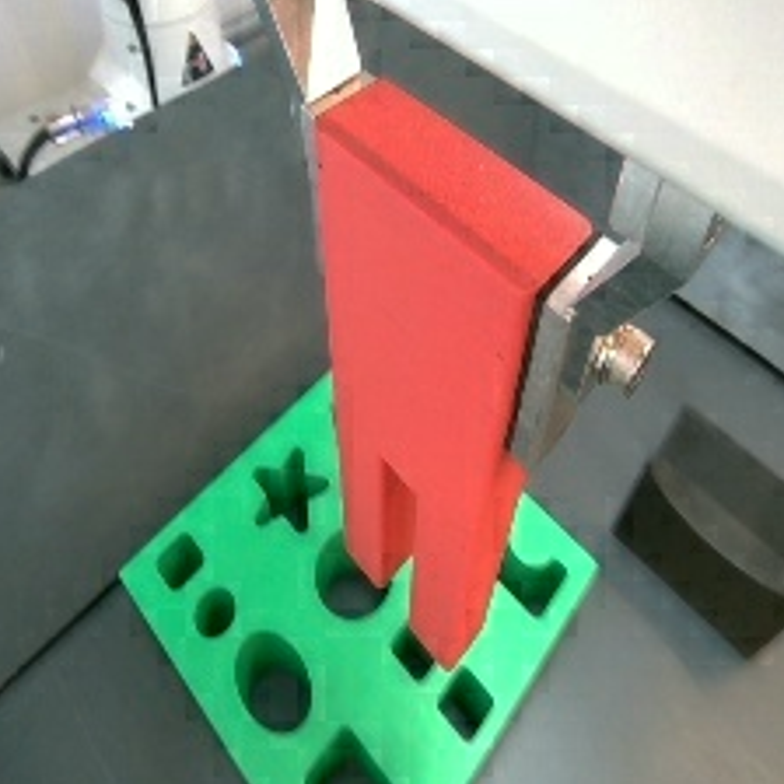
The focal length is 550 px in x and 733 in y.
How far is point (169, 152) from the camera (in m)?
0.385
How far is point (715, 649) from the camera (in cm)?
40.3
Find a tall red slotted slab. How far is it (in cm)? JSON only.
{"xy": [442, 253], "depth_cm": 12.1}
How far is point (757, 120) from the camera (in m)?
0.061
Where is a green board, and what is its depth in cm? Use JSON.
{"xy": [362, 750], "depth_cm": 32.7}
